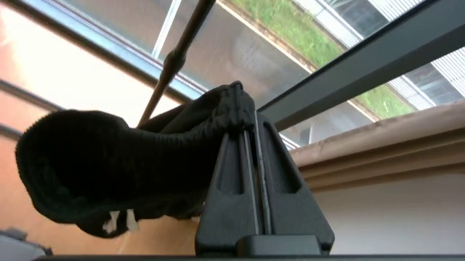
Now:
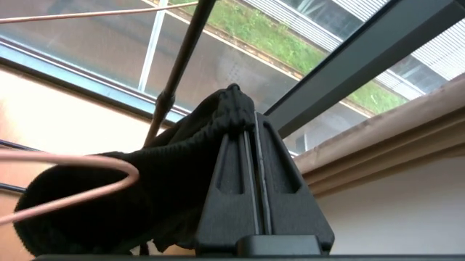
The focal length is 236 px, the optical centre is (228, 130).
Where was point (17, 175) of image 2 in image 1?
[18, 119]
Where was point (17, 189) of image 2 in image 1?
[14, 132]
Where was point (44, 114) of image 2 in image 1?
[51, 62]
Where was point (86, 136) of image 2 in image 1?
[89, 92]
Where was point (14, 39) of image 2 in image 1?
out of view
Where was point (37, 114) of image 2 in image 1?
[44, 62]
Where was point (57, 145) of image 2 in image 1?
[59, 96]
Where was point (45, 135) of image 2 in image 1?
[49, 83]
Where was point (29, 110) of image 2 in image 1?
[37, 56]
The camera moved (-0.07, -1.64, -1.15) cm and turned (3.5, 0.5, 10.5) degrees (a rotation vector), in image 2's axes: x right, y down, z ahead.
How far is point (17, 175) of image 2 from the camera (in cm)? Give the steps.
Same point in image 1: (18, 119)
Lens distortion: small
Without the rotation = (18, 119) rotated by (-3.5, -0.5, -10.5) degrees = (16, 172)
Shift in y = 172 − 175 = -3 px, too small to triangulate
Depth ≈ 89.6 cm
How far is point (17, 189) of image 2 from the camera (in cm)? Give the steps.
Same point in image 1: (14, 132)
Lens distortion: small
Without the rotation = (14, 132) rotated by (-3.5, -0.5, -10.5) degrees = (14, 186)
Shift in x = 14 − 17 = -3 px, too small to triangulate
Depth ≈ 87.2 cm
